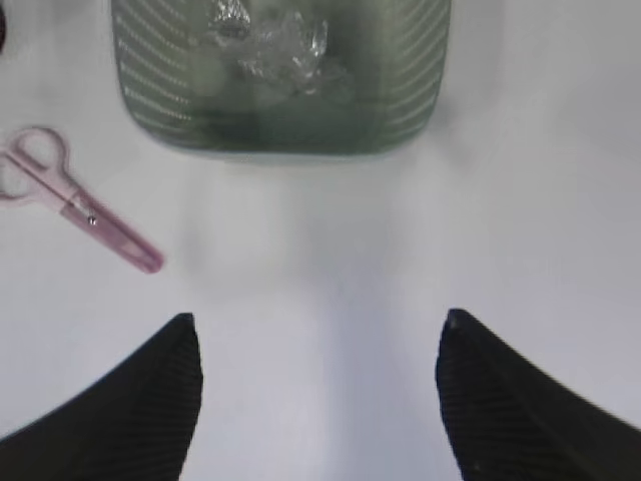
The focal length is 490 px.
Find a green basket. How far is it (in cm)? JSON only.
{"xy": [401, 100], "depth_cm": 28.2}
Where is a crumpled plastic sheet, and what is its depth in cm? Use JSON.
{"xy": [264, 41], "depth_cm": 31.1}
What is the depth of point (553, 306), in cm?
31.0
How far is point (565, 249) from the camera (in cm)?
31.2
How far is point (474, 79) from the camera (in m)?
0.314
